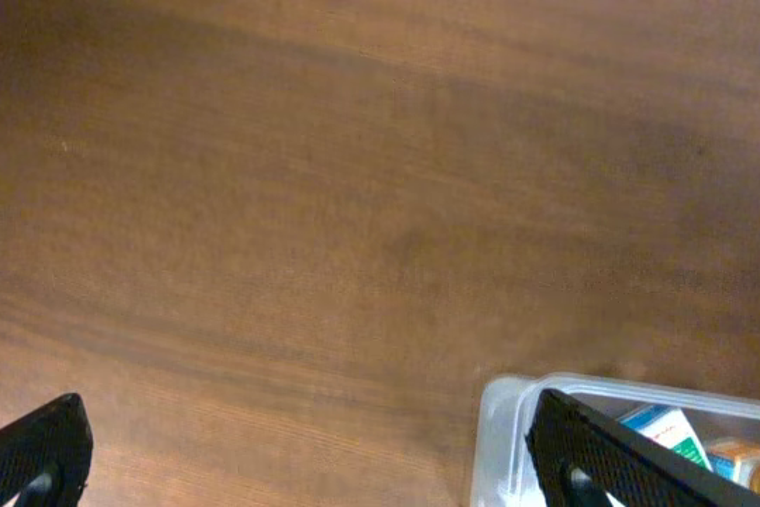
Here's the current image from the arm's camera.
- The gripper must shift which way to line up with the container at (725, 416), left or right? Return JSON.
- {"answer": "right"}
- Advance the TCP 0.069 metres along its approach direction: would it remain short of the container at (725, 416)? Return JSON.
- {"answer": true}
